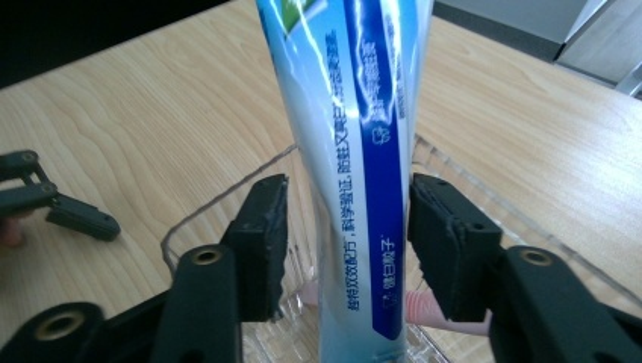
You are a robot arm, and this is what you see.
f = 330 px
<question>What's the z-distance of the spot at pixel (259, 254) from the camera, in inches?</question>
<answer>approximately 2.8 inches</answer>
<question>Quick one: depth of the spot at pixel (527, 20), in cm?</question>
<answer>approximately 128.6 centimetres</answer>
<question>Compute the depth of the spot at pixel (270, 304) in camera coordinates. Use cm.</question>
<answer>approximately 7.5 centimetres</answer>
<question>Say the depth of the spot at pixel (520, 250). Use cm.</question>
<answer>approximately 7.0 centimetres</answer>
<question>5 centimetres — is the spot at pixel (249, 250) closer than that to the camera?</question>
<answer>no</answer>
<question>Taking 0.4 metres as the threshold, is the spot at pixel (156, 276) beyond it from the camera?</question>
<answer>no</answer>
